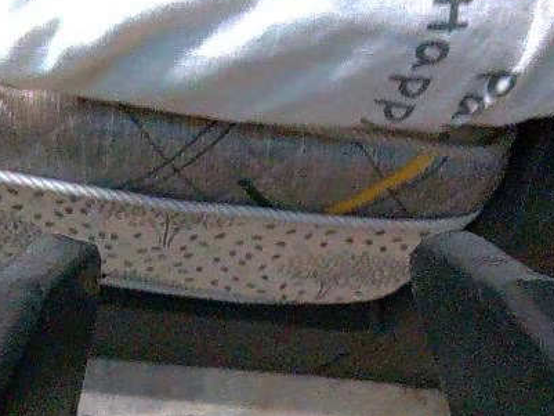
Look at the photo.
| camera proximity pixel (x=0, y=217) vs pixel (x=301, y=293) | pixel (x=0, y=217) |
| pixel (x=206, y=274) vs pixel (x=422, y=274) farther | pixel (x=206, y=274) |
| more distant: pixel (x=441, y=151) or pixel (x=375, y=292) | pixel (x=375, y=292) |
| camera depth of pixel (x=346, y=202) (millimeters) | 368 |
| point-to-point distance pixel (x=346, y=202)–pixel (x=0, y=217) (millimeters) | 229 |
